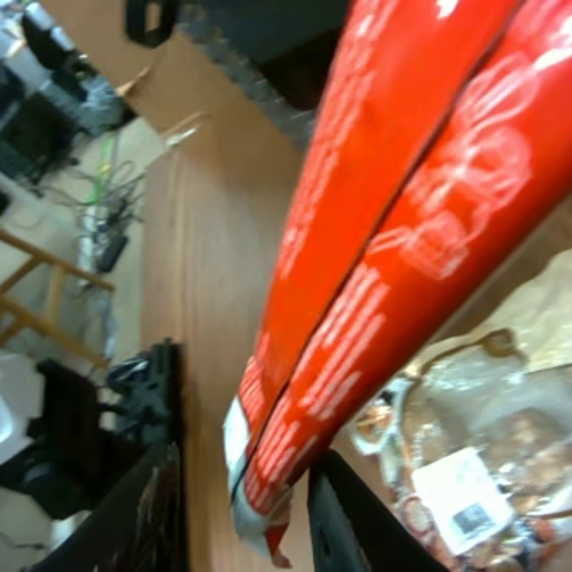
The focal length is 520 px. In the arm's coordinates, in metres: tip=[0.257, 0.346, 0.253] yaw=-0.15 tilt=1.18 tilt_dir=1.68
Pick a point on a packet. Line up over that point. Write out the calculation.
Packet: pixel (561, 418)
Spot straight below the gripper: (251, 475)
Offset right in the picture ≈ 0.054 m
Offset up in the picture ≈ 0.088 m
Picture right, in the arm's axes = (cos(yaw), sin(yaw)) = (cos(-0.15), sin(-0.15)) = (0.989, -0.149)
Picture up, in the arm's axes = (-sin(yaw), cos(yaw)) = (0.149, 0.989)
Move = offset right · picture right + offset up · picture up = 0.054 · (0.989, -0.149) + 0.088 · (0.149, 0.989) = (0.067, 0.079) m
New position = tip + move = (0.257, 0.346) + (0.067, 0.079) = (0.324, 0.425) m
Length of the move = √(0.067² + 0.079²) = 0.104 m
Already lined up (within 0.02 m)? 0.104 ≥ 0.02, so no
